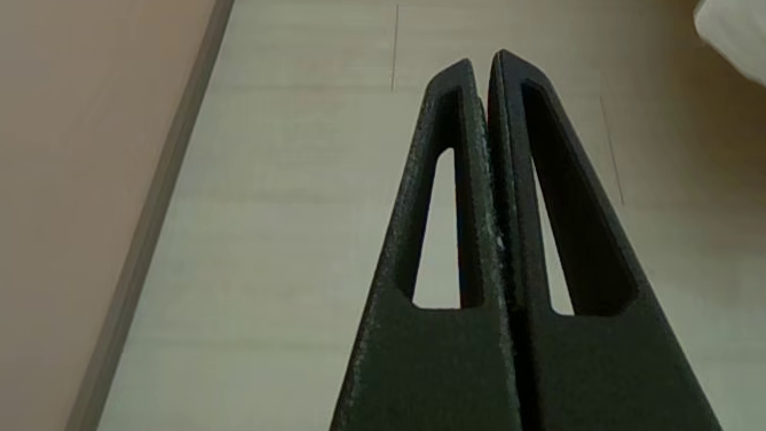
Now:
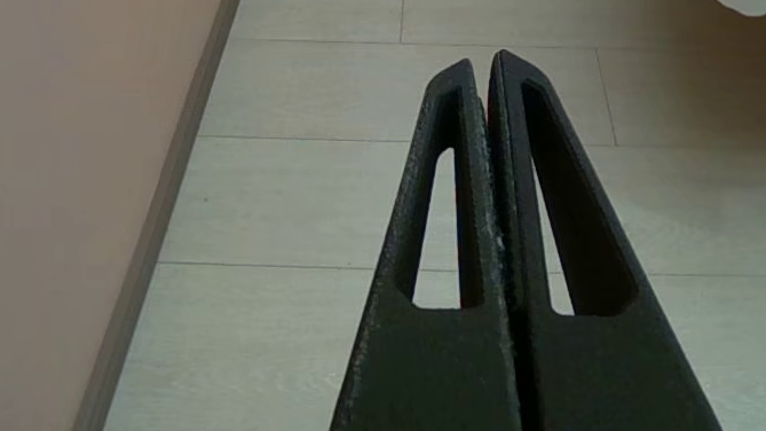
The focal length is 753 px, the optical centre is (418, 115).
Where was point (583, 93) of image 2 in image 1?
[587, 146]
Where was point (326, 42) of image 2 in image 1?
[314, 88]
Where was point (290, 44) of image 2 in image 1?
[275, 90]
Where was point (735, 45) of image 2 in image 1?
[749, 91]
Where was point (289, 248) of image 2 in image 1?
[268, 325]
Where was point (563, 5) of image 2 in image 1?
[566, 46]
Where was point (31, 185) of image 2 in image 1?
out of view
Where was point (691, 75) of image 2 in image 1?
[702, 125]
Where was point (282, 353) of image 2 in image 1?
out of view
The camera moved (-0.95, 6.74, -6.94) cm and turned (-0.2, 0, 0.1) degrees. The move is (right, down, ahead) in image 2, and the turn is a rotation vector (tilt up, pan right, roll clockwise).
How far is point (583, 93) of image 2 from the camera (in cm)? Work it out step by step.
Same point in image 1: (587, 146)
Lens distortion: small
Corrected for the turn = (587, 146) rotated by (0.2, 0, -0.1) degrees = (587, 143)
Parallax in y = 143 - 93 = 50 px
Pixels from centre = 143 - 115 = 28 px
Depth = (focal length * move down - pixels from centre * move ahead) / parallax = (753 * 6.74 - 28 * (-6.94)) / 50 = (5075.22 - (-194.32)) / 50 = 5269.54 / 50 = 105.4 cm
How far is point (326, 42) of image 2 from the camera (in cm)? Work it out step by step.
Same point in image 1: (314, 88)
Lens distortion: small
Corrected for the turn = (314, 88) rotated by (0.2, 0, -0.1) degrees = (314, 86)
Parallax in y = 86 - 42 = 44 px
Pixels from centre = 86 - 115 = -29 px
Depth = (focal length * move down - pixels from centre * move ahead) / parallax = (753 * 6.74 - (-29) * (-6.94)) / 44 = (5075.22 - 201.26) / 44 = 4873.96 / 44 = 110.8 cm
